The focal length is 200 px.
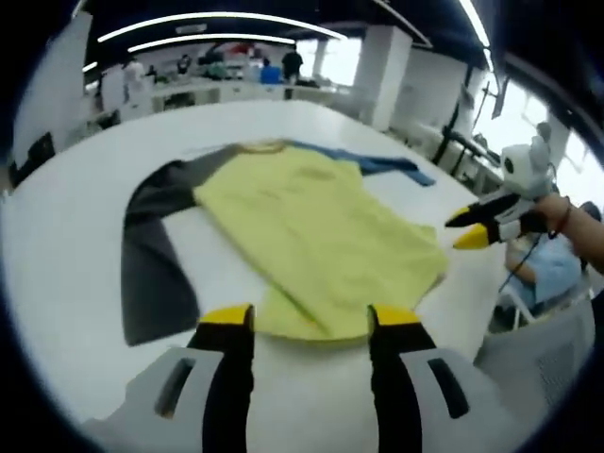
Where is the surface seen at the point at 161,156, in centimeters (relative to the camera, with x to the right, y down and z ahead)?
(-32.1, -14.2, 33.3)

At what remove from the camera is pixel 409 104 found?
12.301 ft

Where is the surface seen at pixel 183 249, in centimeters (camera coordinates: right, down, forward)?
(-14.0, 3.1, 19.0)

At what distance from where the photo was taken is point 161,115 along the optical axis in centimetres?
58.4

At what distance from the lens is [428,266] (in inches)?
9.11

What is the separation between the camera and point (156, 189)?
0.730 feet

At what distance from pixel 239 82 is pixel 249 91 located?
0.373 m

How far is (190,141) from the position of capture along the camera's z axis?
0.400 metres

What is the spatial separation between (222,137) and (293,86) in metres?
2.289

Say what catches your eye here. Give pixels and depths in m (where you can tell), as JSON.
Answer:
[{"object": "garment", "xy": [311, 226], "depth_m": 0.248}, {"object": "tabletop", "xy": [75, 275]}]

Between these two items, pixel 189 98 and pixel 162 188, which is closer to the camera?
pixel 162 188

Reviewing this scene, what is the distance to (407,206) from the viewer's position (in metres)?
0.342

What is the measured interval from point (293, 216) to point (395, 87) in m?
4.844

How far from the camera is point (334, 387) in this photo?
119 millimetres

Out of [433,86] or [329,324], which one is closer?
[329,324]

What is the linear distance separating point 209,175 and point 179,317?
23.5cm

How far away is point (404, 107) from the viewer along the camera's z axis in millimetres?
3864
